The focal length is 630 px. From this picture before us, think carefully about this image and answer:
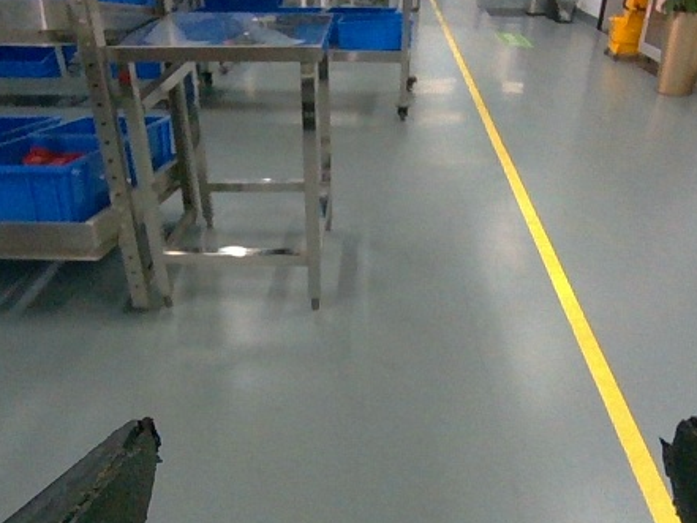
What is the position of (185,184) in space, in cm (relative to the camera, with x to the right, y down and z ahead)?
(-61.9, -29.3, 242.5)

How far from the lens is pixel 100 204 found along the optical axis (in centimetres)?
182.2

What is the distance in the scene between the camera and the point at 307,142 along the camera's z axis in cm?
169.9

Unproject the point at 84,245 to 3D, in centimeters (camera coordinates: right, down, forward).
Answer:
(-70.3, -4.1, 168.9)

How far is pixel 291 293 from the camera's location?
206.1 centimetres

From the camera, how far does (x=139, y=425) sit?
94 mm

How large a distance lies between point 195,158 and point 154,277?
559 millimetres

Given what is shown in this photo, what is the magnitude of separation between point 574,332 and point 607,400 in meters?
0.301

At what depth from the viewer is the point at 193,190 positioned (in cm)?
243.0

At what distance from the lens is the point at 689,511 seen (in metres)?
0.093

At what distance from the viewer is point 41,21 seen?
1.414 m

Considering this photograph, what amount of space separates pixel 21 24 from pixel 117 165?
0.413m

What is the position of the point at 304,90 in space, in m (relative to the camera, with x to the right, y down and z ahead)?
(-0.114, -0.434, 1.637)

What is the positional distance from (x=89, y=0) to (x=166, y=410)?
1001 millimetres

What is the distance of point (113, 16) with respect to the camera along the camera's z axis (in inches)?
66.62

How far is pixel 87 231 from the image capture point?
1.672m
